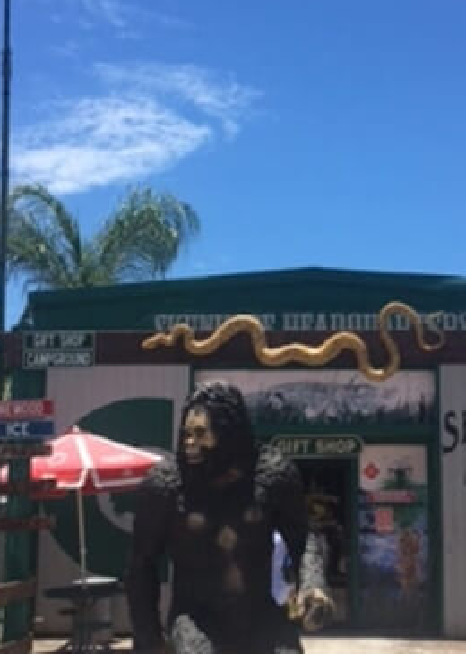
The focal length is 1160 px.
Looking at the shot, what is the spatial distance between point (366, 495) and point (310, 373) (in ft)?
5.47

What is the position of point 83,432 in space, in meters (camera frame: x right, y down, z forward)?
(-1.65, 1.17, 12.92)

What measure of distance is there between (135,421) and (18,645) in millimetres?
5859

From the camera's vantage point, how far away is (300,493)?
18.6 ft

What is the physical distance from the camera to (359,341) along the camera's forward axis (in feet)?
27.9

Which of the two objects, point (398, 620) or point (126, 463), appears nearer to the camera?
point (126, 463)

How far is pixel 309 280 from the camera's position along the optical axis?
14.4m

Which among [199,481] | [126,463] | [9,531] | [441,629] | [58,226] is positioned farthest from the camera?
[58,226]

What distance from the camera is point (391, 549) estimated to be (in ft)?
47.5

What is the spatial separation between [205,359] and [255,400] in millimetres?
820

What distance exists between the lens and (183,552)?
5.53 meters

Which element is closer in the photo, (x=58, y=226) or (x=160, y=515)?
(x=160, y=515)

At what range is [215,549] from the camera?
547cm

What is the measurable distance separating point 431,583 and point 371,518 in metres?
1.06

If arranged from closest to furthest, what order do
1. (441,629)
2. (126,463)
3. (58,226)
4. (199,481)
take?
(199,481)
(126,463)
(441,629)
(58,226)

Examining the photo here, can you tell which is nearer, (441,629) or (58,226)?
(441,629)

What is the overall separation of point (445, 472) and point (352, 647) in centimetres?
253

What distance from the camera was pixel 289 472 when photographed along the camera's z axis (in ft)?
18.7

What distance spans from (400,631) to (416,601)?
432mm

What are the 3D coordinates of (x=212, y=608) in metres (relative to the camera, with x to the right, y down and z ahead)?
(-0.10, 1.31, 5.46)

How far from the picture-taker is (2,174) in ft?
59.5

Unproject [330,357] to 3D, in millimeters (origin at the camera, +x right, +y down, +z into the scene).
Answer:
(711, 222, 8464)

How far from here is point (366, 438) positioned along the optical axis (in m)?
14.5
